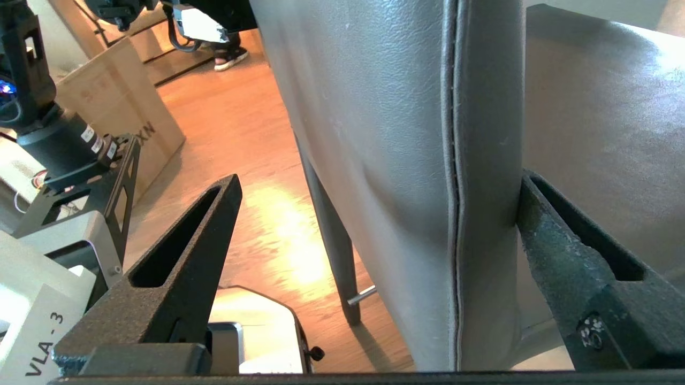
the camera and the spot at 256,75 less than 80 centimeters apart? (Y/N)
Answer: N.
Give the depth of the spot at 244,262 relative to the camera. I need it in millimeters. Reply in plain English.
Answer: Looking through the camera, the spot at 244,262 is about 1048 millimeters away.
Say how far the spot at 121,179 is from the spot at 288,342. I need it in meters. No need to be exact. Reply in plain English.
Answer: The distance of the spot at 121,179 from the spot at 288,342 is about 0.36 meters.
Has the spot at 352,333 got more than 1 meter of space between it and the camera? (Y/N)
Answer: N.
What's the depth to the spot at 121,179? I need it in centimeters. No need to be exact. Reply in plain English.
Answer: The spot at 121,179 sits 52 centimeters from the camera.
